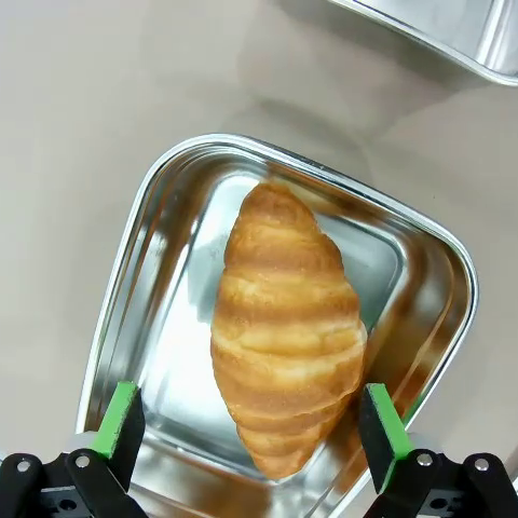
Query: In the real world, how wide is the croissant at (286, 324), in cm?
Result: 6.4 cm
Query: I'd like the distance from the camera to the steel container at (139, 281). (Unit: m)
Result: 0.156 m
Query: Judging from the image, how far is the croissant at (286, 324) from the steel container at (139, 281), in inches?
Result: 2.4 in
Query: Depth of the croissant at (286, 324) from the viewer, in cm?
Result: 14.9 cm
